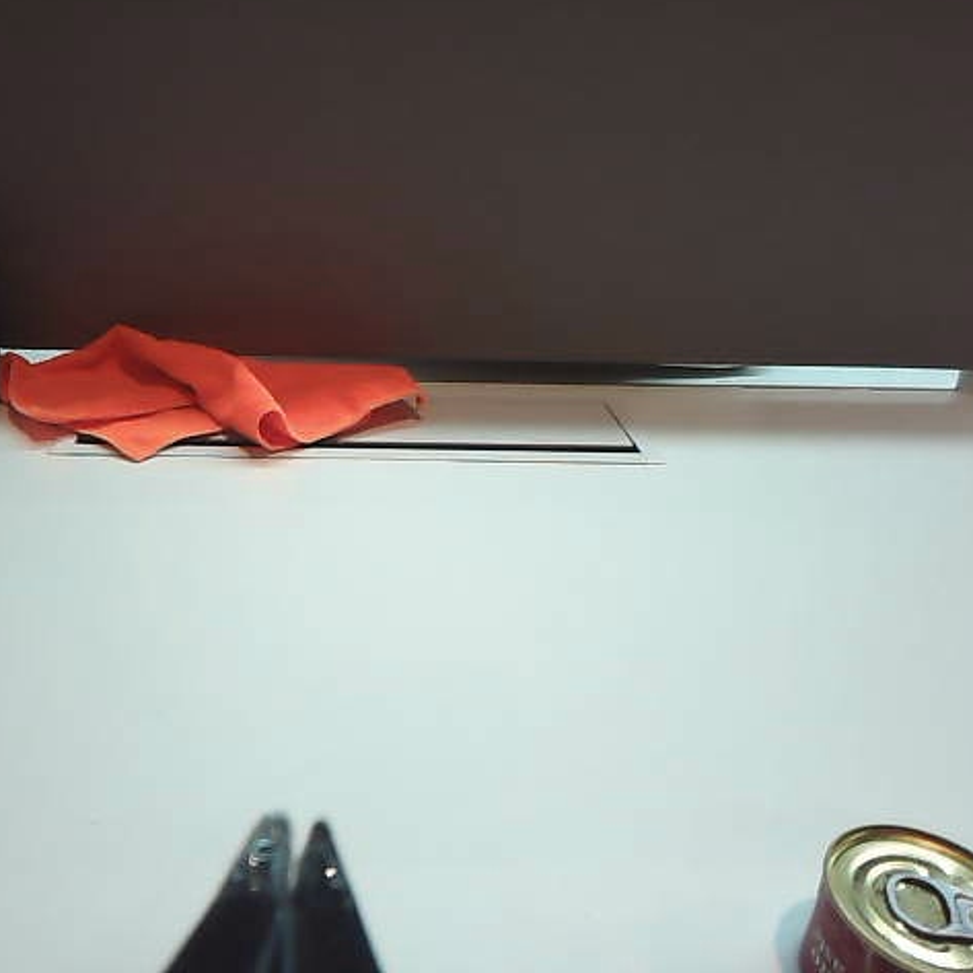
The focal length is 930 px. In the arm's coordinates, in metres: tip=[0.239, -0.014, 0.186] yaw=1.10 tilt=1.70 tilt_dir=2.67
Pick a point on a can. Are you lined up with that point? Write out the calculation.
Can: pixel (912, 902)
Where the gripper would land if it went straight down: below the picture
Error right in the picture ~ 0.154 m
Error up in the picture ~ 0.121 m
Picture right, in the arm's axes = (cos(yaw), sin(yaw)) = (cos(1.10), sin(1.10)) = (0.454, 0.891)
Picture up, in the arm's axes = (-sin(yaw), cos(yaw)) = (-0.891, 0.454)
Move = error right * picture right + error up * picture up = 0.154 * (0.454, 0.891) + 0.121 * (-0.891, 0.454) = (-0.038, 0.192) m
Goal = tip + move = (0.239, -0.014) + (-0.038, 0.192) = (0.201, 0.178) m
Length of the move = sqrt((-0.038)**2 + 0.192**2) = 0.196 m
Lined up (within 0.02 m)? 0.196 >= 0.02, so no
